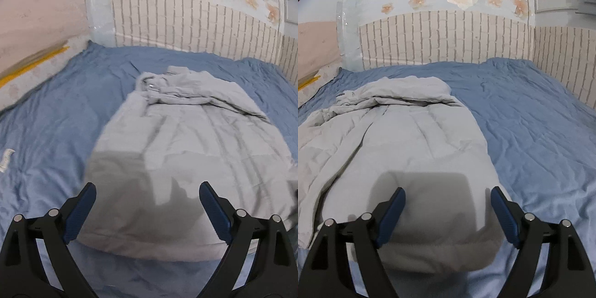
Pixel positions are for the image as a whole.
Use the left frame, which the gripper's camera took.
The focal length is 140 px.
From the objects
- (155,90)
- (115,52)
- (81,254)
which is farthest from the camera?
(115,52)

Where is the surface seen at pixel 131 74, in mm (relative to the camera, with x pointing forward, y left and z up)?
(706, 93, 412)

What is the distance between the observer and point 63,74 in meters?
0.74

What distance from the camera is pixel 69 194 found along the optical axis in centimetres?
24.9

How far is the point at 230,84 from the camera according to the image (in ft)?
1.70

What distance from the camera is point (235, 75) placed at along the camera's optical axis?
0.82m

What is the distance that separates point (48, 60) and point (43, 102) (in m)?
0.39

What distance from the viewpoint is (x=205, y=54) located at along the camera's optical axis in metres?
1.09

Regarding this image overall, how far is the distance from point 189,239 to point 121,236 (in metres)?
0.10

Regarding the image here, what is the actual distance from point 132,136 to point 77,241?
241 mm

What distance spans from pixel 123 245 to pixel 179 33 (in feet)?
5.08

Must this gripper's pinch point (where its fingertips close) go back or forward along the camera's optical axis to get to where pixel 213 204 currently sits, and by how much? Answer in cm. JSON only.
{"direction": "back", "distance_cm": 4.8}

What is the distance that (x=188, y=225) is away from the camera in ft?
0.58

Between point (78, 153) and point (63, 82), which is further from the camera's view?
point (63, 82)

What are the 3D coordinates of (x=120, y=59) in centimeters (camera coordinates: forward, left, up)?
(91.9, 22.0, 69.1)

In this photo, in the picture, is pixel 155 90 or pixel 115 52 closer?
pixel 155 90

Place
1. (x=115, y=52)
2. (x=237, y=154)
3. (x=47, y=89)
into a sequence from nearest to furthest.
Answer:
(x=237, y=154), (x=47, y=89), (x=115, y=52)

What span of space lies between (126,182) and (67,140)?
264 mm

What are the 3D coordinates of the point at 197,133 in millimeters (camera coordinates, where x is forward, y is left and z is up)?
(325, -117, 38)

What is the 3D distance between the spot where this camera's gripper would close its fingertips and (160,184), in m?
0.08

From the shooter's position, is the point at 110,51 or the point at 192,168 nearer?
the point at 192,168

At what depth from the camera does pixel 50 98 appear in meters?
0.55

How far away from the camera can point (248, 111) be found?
415 millimetres

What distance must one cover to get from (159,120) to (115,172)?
195 mm

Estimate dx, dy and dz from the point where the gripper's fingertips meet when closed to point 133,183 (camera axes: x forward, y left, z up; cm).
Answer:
(7.0, 2.0, -1.5)

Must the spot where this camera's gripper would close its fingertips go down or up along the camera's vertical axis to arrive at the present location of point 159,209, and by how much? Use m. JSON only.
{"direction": "down", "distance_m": 0.049}

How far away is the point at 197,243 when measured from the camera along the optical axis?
0.17 m
